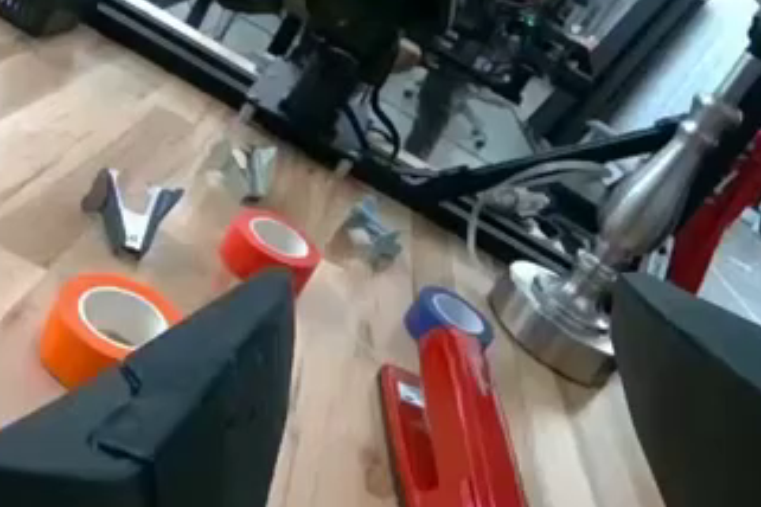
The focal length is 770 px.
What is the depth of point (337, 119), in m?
0.793
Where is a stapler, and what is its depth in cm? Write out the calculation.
Location: (458, 460)
Edges: (398, 485), (513, 458)
Apparent size = sqrt((513 - 398)^2 + (485 - 458)^2) = 118 px
Real size: about 6.1 cm
Depth = focal length * real size / apparent size = 770 * 6.1 / 118 = 39.8 cm
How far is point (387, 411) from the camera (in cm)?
44.5
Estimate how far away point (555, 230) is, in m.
0.946
